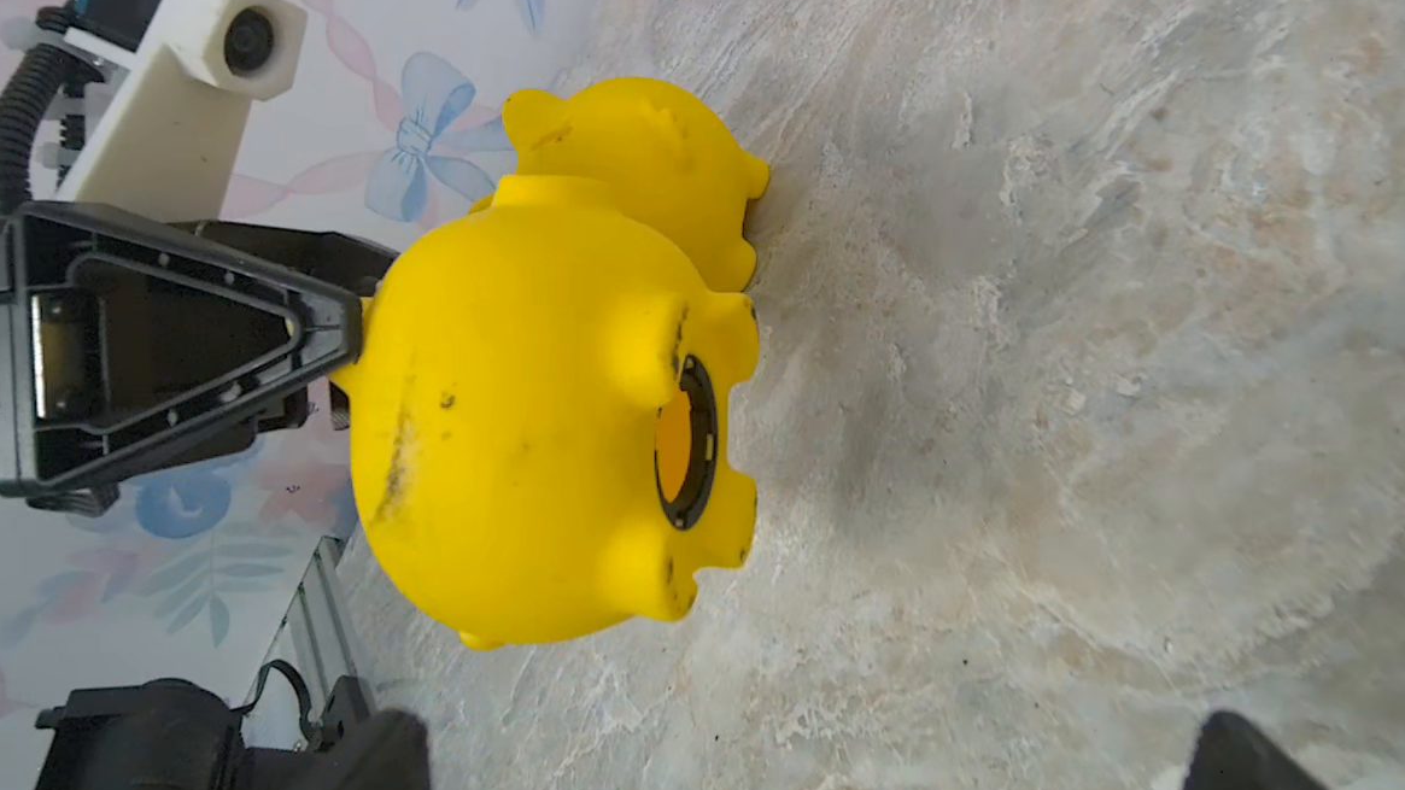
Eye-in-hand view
Would a 7 centimeters slot accommodate the piggy bank near (548, 489) widthwise? (yes/no)
No
How far does the camera sit from the piggy bank near (548, 489) in centimetres? Use a full sentence.
The camera sees the piggy bank near (548, 489) at a depth of 18.4 centimeters.
